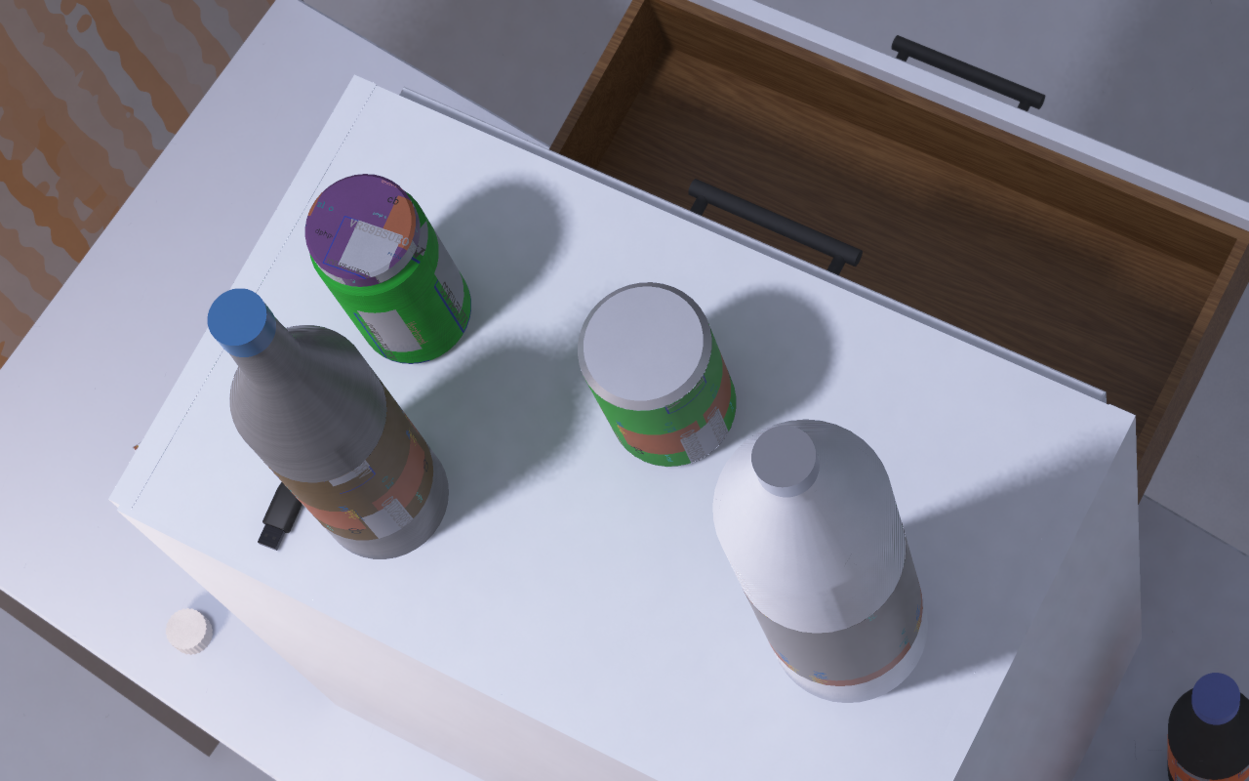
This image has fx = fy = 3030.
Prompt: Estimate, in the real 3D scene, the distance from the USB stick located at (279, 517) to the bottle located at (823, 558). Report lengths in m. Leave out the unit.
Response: 0.43

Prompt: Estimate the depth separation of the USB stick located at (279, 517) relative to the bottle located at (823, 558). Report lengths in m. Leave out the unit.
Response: 0.31

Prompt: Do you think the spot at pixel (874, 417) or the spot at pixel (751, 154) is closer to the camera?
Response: spot at pixel (874, 417)

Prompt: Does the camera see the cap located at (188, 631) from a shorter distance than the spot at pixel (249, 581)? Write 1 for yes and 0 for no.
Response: 0

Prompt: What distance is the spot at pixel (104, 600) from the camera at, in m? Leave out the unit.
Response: 2.31

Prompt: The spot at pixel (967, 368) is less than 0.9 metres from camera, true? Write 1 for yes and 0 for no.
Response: 0

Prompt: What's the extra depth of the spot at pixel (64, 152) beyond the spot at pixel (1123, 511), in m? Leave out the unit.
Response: 0.49

